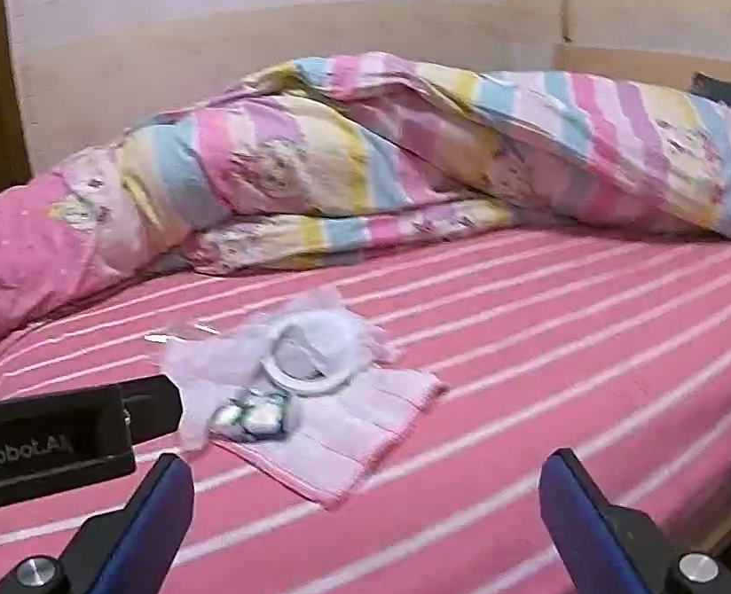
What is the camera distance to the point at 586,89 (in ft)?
3.376

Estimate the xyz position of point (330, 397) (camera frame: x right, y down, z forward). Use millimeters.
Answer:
(-36, 104, 562)

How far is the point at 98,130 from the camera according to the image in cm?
169.5

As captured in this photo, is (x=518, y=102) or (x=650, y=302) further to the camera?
(x=518, y=102)

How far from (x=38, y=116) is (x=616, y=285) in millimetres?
1817

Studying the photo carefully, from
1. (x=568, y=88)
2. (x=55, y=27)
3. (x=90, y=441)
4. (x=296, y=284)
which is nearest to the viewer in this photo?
(x=90, y=441)

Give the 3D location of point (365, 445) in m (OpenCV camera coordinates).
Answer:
(0.000, 0.133, 0.478)

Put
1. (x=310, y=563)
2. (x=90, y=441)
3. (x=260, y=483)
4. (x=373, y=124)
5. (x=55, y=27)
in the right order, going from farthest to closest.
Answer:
1. (x=55, y=27)
2. (x=373, y=124)
3. (x=260, y=483)
4. (x=310, y=563)
5. (x=90, y=441)

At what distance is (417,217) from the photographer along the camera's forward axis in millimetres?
928

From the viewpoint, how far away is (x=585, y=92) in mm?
1020

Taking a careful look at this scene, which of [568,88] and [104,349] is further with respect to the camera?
[568,88]

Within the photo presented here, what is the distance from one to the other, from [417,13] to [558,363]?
1960 millimetres

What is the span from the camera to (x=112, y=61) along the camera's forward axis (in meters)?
1.634

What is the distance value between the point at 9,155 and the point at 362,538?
5.930ft

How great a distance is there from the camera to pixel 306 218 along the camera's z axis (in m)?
0.884

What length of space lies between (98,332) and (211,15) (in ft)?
4.811

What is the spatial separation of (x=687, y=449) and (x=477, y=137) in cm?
62.1

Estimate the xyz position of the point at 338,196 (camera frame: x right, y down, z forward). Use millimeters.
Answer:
(-44, -164, 884)

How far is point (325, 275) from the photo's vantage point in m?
0.864

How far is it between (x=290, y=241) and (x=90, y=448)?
779 millimetres

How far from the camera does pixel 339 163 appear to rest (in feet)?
2.872

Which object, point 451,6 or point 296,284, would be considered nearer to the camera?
point 296,284

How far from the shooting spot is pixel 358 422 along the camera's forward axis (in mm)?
507
